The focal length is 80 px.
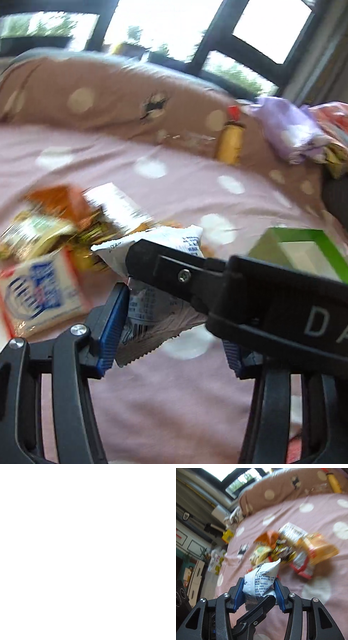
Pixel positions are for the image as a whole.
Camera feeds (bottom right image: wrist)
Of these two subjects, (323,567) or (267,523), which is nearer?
(323,567)

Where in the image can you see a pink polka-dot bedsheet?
(325,511)

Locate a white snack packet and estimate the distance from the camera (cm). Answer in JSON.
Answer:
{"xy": [263, 577], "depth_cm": 10.0}

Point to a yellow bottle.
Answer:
[334, 483]

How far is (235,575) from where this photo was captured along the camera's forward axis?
0.306 metres

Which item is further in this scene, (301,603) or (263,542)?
(263,542)

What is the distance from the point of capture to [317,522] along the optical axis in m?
0.213

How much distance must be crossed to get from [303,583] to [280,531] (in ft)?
0.605

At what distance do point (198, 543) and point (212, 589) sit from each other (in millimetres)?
1350

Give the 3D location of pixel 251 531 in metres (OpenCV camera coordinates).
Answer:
(-0.053, -0.118, 0.408)

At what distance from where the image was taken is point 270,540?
0.738 feet

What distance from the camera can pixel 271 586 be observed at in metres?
0.104

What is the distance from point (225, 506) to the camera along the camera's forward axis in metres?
1.035

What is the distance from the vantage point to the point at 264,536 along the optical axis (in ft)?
0.824

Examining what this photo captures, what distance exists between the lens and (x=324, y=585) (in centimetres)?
12.7

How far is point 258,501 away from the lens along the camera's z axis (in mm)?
490

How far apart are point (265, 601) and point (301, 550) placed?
16.3cm

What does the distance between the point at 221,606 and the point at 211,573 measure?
1797 millimetres

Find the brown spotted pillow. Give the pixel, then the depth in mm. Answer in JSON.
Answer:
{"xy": [272, 491], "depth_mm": 415}

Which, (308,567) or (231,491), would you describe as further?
(231,491)

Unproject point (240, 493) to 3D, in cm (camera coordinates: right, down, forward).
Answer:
(-17.2, -51.0, 53.0)
